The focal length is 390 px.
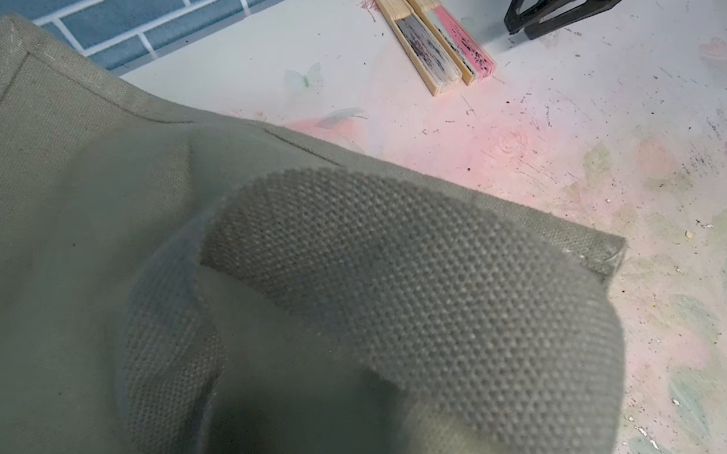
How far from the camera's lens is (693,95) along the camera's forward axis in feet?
1.413

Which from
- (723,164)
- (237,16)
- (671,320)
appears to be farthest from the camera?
(237,16)

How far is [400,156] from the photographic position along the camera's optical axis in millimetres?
428

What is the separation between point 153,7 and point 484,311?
56.0 cm

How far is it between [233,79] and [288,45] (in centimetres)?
7.2

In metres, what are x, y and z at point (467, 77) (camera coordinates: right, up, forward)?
(0.119, 0.152, 0.457)

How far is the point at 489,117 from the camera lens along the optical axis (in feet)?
1.438

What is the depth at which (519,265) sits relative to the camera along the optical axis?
61 millimetres

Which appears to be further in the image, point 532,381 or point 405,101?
point 405,101

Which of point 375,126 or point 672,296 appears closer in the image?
point 672,296

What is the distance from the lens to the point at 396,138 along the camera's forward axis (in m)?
0.438

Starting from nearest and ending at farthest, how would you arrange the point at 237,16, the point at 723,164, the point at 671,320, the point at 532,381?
the point at 532,381
the point at 671,320
the point at 723,164
the point at 237,16

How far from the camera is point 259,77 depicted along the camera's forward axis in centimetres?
48.8

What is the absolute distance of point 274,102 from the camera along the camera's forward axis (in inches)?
18.56

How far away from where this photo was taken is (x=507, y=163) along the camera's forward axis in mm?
412

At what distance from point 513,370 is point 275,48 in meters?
0.507

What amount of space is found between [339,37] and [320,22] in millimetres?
31

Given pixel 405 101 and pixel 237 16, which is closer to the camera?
pixel 405 101

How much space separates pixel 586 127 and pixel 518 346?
44.3 centimetres

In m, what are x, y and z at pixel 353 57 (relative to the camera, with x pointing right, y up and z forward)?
(-0.007, 0.176, 0.491)

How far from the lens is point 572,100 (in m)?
0.440

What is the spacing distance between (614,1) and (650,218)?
0.186 metres

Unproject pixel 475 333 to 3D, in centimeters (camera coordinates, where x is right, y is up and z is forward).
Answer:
(1.8, -1.6, 5.9)
